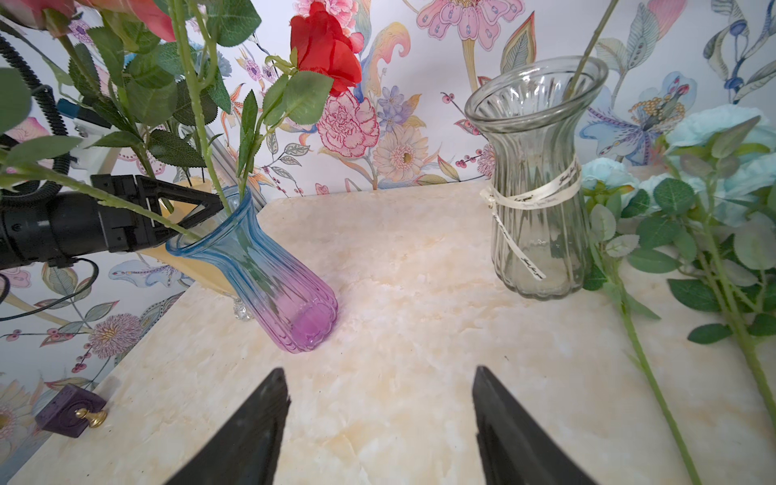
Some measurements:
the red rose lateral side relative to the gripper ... Left.
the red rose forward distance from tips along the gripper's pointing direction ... 8.5 inches.
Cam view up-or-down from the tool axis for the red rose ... Up.
